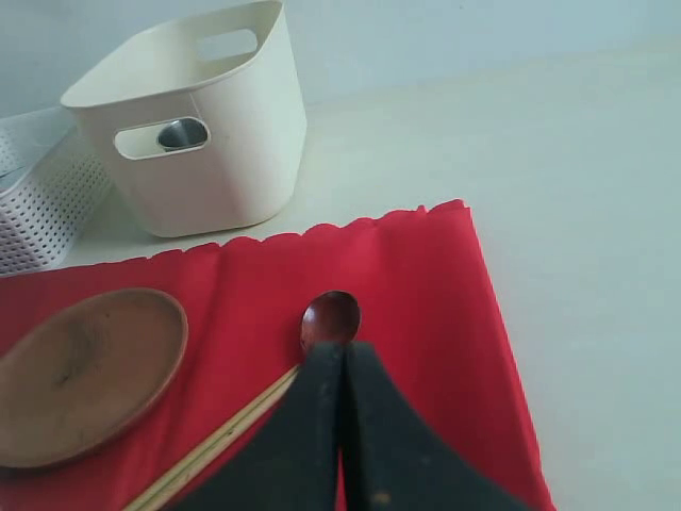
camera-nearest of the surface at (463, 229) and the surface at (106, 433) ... the surface at (106, 433)
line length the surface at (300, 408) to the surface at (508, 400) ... 8.9in
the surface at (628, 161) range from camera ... 17.4in
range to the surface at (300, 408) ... 3.4in
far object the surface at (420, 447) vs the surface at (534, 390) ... the surface at (534, 390)
